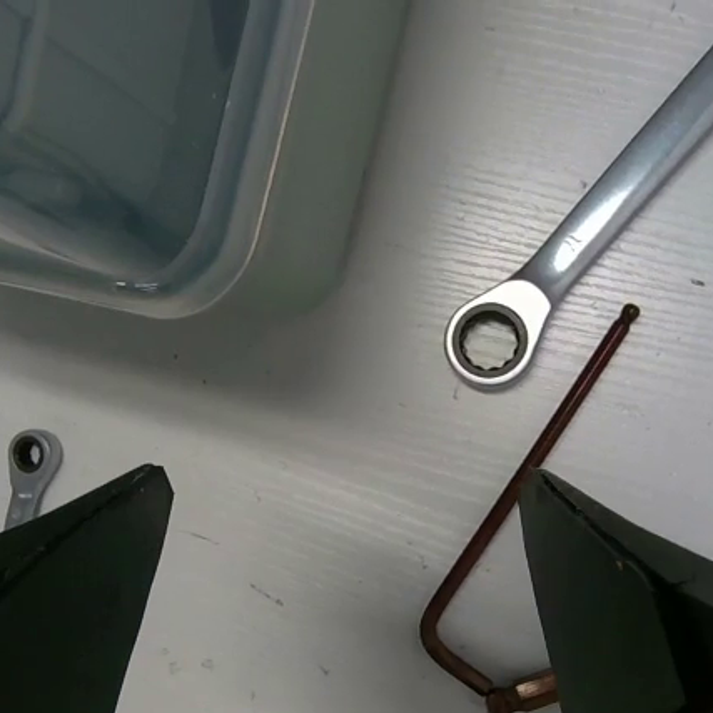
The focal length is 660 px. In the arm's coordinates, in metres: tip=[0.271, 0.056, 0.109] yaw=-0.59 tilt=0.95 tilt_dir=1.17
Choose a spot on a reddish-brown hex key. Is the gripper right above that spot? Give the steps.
Reddish-brown hex key: pixel (501, 508)
Spot straight below the gripper: (420, 464)
Gap right in the picture ≈ 0.029 m
Gap up in the picture ≈ -0.015 m
Picture right, in the arm's axes = (cos(yaw), sin(yaw)) = (cos(-0.59), sin(-0.59)) = (0.831, -0.556)
Picture up, in the arm's axes = (-sin(yaw), cos(yaw)) = (0.556, 0.831)
Move = gap right × picture right + gap up × picture up = 0.029 × (0.831, -0.556) + (-0.015) × (0.556, 0.831) = (0.016, -0.029) m
Target = tip + move = (0.271, 0.056) + (0.016, -0.029) = (0.287, 0.027) m
Distance to move = √(0.016² + (-0.029)²) = 0.033 m
Lined up (within 0.02 m)? 0.033 ≥ 0.02, so no
